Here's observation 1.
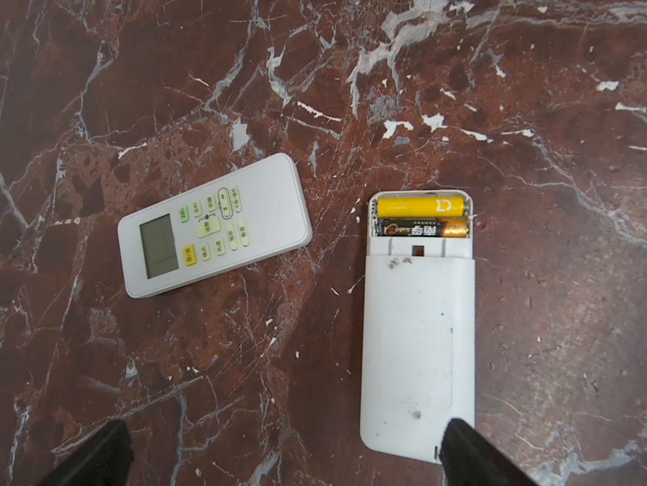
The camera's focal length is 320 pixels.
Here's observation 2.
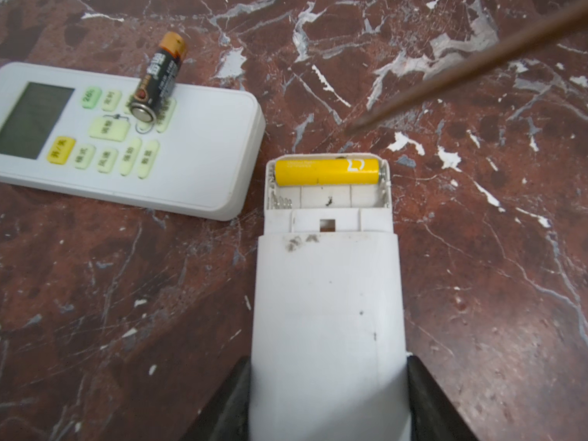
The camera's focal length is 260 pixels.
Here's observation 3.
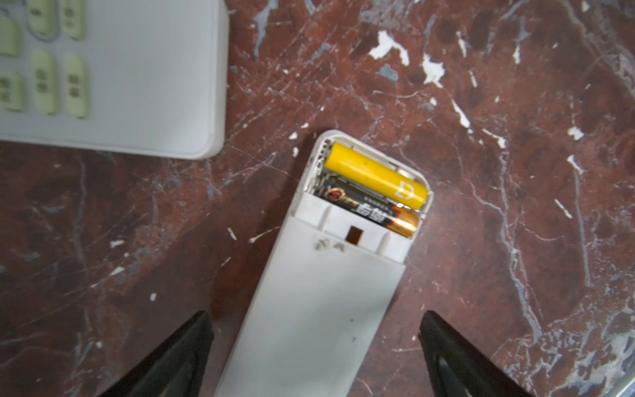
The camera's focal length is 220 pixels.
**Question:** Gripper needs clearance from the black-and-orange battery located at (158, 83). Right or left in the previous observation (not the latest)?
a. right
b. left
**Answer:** a. right

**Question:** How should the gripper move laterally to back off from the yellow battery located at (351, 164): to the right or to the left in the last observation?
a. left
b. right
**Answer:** a. left

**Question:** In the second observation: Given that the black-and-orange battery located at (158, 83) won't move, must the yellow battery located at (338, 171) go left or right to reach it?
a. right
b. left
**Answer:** b. left

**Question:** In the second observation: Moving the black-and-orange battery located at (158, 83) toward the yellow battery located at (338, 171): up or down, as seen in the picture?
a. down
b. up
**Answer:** a. down

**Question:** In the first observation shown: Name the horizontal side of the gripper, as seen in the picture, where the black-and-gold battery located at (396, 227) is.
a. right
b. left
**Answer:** a. right

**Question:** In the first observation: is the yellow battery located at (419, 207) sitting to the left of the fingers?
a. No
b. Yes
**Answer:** a. No

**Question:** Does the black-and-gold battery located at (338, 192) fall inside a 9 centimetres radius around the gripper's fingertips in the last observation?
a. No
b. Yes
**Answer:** b. Yes

